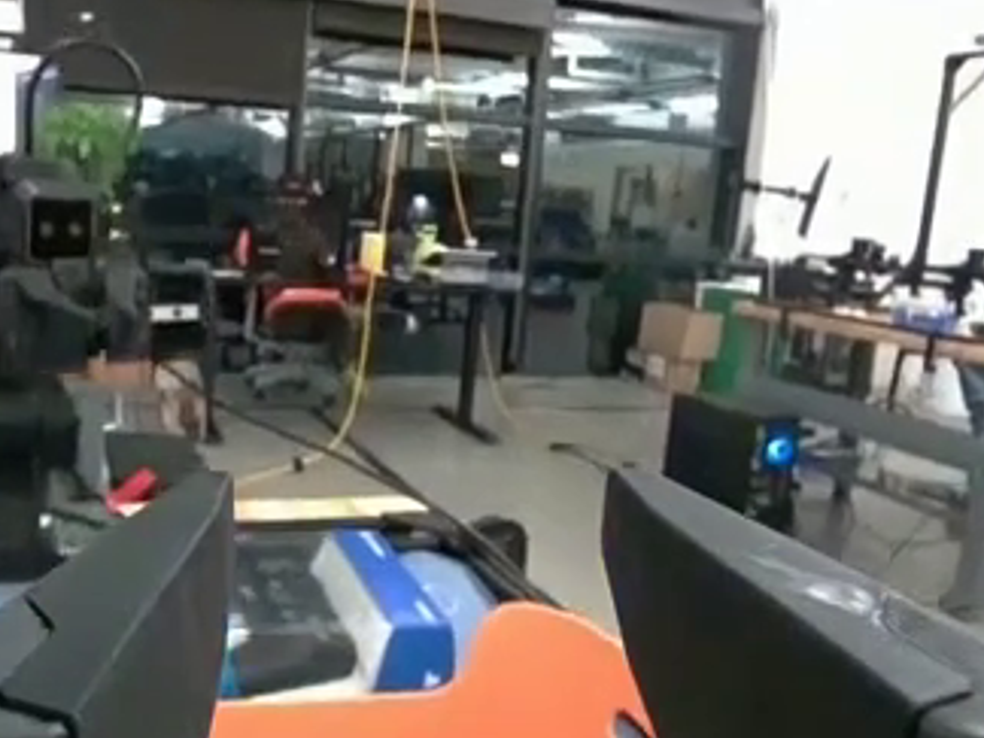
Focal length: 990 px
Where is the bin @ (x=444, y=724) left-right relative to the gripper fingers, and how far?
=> right: 0.034 m
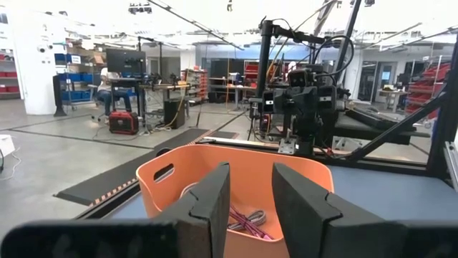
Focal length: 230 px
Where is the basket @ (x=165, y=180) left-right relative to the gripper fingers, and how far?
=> left: 0.127 m
